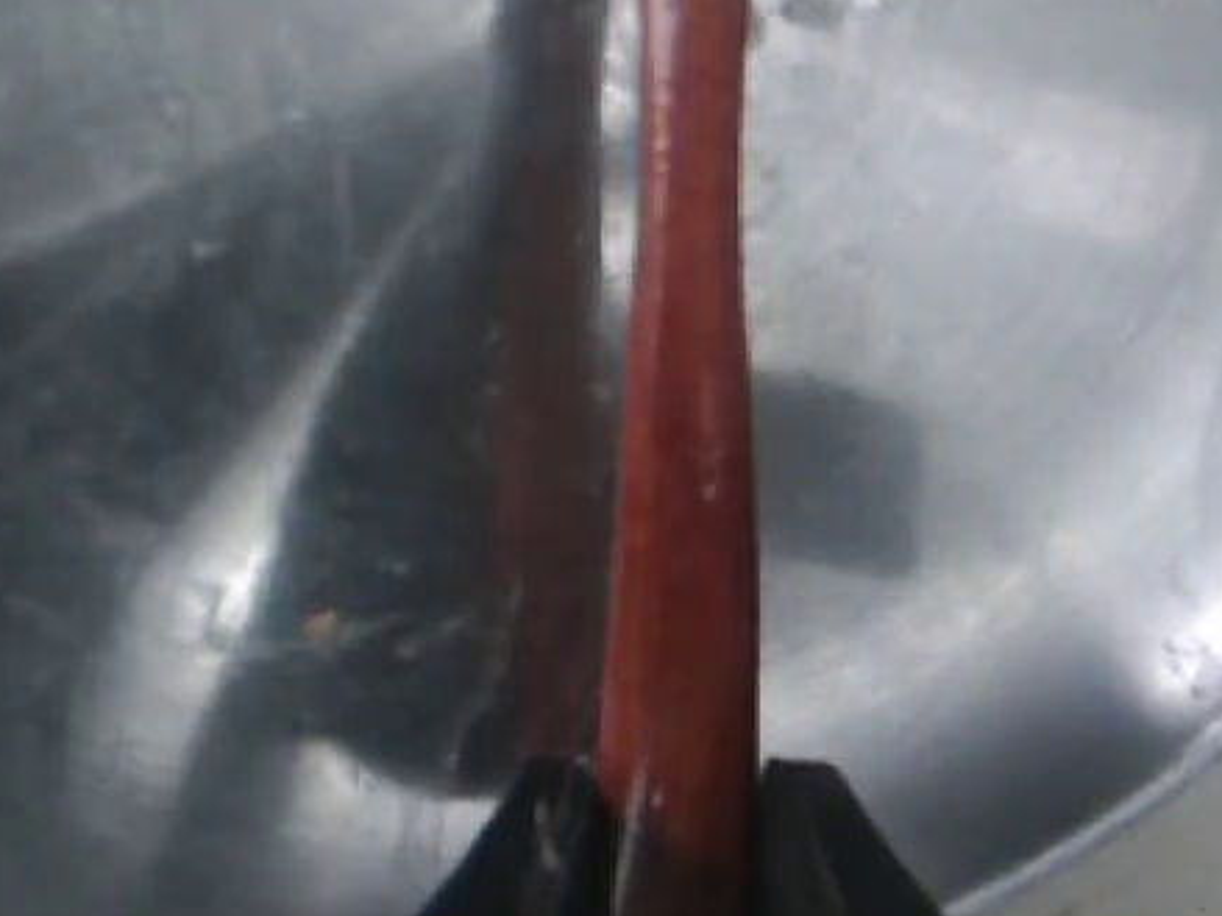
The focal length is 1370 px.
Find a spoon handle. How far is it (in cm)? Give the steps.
Location: (677, 697)
Edges: (622, 472), (753, 474)
Span in pixels = √((753 - 622)² + (474 - 472)²) = 131 px
Real span ≈ 1.0 cm
Depth = focal length × real span / span in pixels = 1370 × 1.0 / 131 = 10.5 cm
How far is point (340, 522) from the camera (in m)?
0.126
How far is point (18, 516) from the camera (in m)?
0.116
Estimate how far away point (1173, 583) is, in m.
0.148
